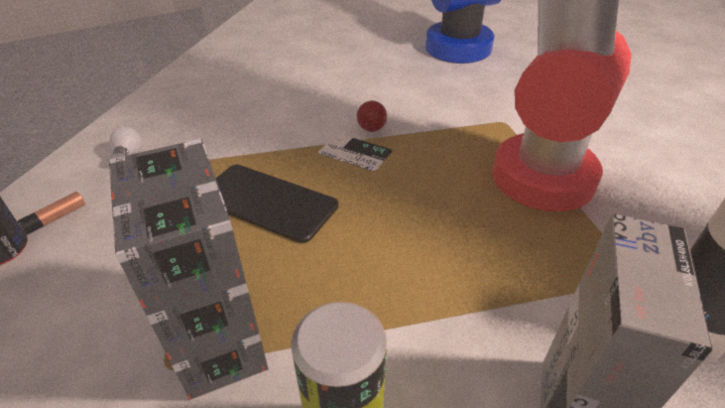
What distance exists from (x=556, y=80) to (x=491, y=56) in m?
0.430

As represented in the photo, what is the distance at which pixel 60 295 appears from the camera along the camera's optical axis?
0.449 m

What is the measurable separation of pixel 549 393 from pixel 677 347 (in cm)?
13.9

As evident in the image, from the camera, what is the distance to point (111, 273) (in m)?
0.469

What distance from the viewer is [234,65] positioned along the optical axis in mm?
830

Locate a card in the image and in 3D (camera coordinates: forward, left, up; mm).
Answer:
(355, 152), at (624, 10, 68)

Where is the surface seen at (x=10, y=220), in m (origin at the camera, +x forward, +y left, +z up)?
(0.471, 0.355, -0.017)

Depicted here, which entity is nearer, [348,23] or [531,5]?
[348,23]

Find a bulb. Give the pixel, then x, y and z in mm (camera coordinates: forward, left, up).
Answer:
[124, 142], at (595, 303, 78)

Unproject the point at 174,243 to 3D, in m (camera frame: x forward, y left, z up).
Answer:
(0.271, 0.109, -0.023)

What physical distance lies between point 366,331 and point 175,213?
134mm

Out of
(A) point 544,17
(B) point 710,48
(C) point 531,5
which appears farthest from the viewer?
(C) point 531,5

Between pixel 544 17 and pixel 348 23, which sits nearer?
pixel 544 17

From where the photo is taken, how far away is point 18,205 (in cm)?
54.7

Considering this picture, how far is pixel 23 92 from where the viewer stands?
235.0 centimetres

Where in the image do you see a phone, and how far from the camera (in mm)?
(275,203), 536 mm

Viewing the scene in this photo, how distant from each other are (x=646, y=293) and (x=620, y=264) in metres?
0.020

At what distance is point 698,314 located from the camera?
0.230m

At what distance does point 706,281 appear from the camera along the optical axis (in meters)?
0.353

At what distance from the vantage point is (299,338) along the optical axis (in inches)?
10.19
